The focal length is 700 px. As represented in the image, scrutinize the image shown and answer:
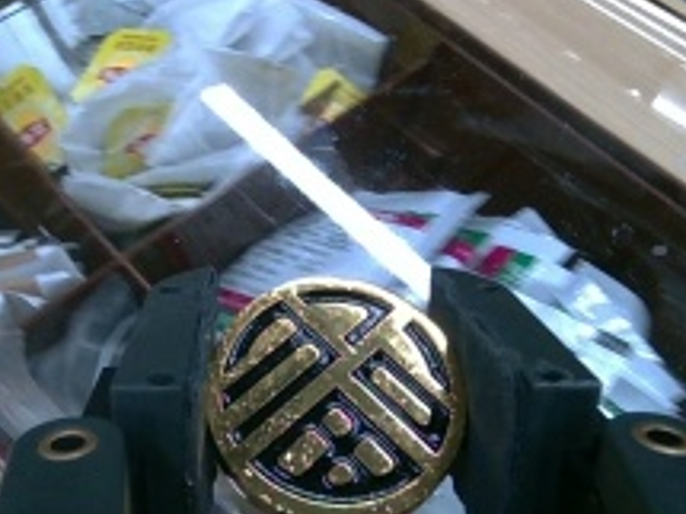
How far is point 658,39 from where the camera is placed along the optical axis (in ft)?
1.120

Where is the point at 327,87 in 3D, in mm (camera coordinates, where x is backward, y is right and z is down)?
(-241, -6, -58)

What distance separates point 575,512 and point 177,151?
6.30 inches

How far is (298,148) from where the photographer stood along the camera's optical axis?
0.204m

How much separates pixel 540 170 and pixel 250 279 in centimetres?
9.9

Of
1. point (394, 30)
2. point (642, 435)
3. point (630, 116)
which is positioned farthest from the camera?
point (630, 116)

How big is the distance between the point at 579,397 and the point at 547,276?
0.415 feet

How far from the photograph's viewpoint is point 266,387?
0.085m

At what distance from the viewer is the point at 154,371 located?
7.2 centimetres

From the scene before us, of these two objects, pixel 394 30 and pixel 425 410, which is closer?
pixel 425 410

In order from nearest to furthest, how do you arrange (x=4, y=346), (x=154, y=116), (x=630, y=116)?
(x=4, y=346) → (x=154, y=116) → (x=630, y=116)

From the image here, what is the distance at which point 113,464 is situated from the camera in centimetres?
6.2

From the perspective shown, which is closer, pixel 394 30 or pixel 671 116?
pixel 394 30

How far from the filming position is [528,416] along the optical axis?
0.073 m

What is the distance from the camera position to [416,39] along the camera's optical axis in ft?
0.759

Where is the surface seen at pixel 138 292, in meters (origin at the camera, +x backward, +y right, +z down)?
(-0.171, -0.052, 0.009)

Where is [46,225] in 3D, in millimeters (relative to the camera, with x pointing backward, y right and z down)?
(-177, -79, -9)

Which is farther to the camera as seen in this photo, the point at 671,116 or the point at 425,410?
the point at 671,116

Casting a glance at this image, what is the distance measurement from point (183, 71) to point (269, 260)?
0.204 ft

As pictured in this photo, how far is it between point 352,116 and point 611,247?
89 mm

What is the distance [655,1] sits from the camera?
1.173ft

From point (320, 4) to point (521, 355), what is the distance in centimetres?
19.5

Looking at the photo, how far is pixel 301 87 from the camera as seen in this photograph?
23.3 cm
